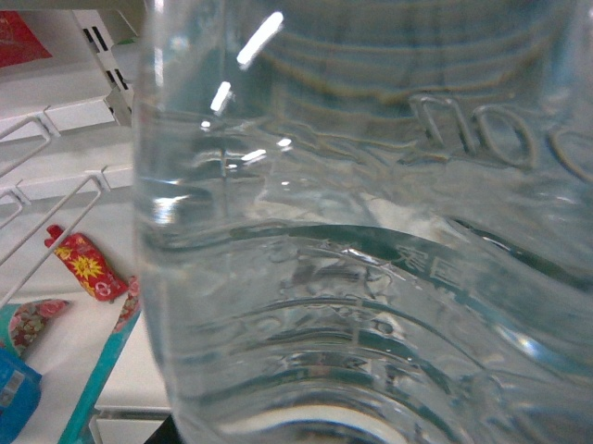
The distance between the lens and the surface at 44,53 is 43.3 cm.
The surface at 17,71 lies at roughly 45.3 cm from the camera.
The distance from the camera to the surface at 51,429 is 54.9 cm.
